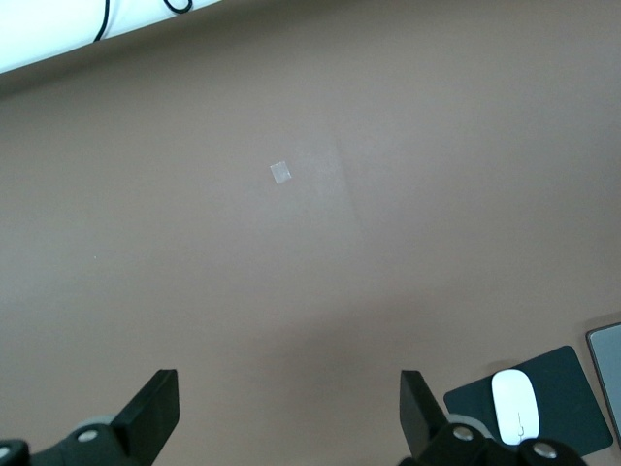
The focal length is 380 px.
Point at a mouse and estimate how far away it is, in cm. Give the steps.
Location: (511, 387)
Edge pixels: (495, 410), (536, 402)
Apparent size = sqrt((536 - 495)^2 + (410 - 402)^2) = 42 px
True size: about 5.9 cm
Distance from the camera = focal length * true size / apparent size = 380 * 5.9 / 42 = 53.4 cm
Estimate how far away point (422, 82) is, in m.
0.560
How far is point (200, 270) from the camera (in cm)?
58.8
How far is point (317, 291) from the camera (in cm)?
57.7
